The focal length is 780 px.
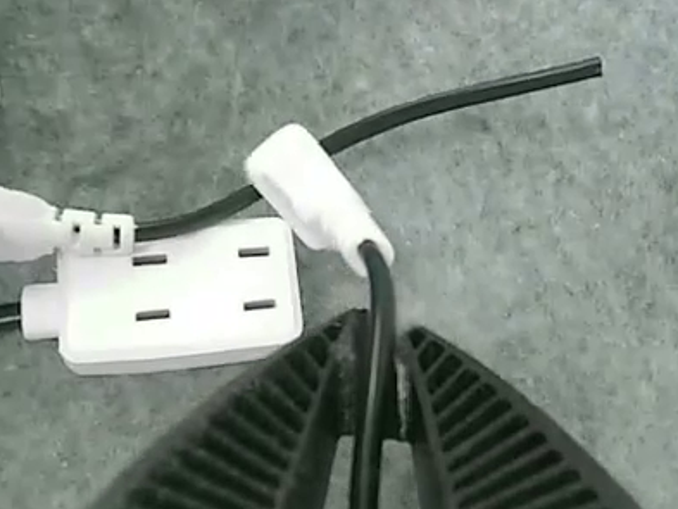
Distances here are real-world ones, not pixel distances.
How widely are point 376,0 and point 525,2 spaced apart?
0.171ft

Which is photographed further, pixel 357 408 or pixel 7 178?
pixel 7 178

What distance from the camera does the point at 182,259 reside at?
0.173 m

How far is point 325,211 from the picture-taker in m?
0.146

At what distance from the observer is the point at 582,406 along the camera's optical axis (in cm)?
21.4

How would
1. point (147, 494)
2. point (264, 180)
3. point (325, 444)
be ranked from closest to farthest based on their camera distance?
1. point (147, 494)
2. point (325, 444)
3. point (264, 180)

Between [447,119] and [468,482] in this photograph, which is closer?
[468,482]

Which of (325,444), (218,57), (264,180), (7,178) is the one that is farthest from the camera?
(218,57)

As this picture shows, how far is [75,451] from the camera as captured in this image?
17.6cm

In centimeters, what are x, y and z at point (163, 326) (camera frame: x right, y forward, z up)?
(-3.6, 16.8, -1.5)

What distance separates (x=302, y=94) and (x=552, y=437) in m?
0.133

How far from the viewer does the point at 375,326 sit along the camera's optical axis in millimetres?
128

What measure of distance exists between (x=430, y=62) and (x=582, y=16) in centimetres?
6.2

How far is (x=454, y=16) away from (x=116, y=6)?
0.316 feet

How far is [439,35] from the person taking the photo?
229 mm

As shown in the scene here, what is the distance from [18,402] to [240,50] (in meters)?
0.100

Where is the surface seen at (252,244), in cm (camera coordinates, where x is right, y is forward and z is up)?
(-1.9, 17.7, 0.2)

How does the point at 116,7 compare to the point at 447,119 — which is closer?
the point at 116,7

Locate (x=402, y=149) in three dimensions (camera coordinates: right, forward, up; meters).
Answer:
(0.018, 0.216, 0.029)

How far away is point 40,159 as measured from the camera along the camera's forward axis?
0.187 m

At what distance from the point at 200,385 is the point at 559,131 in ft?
0.425

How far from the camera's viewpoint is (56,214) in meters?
0.162

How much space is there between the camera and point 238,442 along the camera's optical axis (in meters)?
0.103
